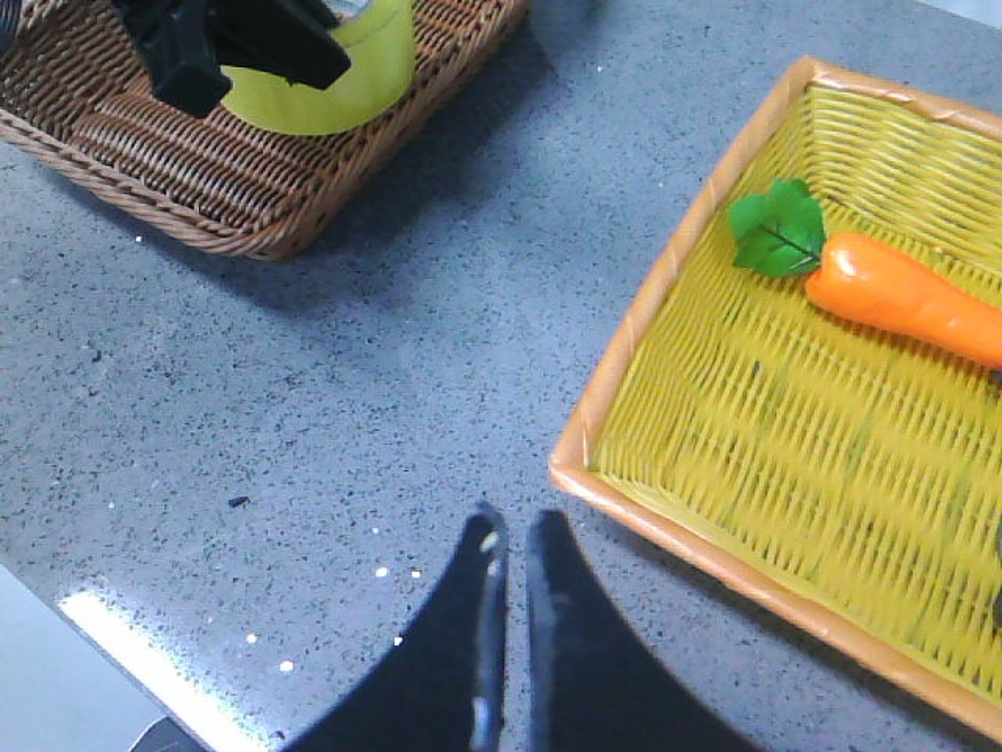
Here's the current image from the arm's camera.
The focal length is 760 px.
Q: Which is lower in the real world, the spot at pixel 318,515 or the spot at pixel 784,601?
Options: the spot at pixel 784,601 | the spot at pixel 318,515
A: the spot at pixel 318,515
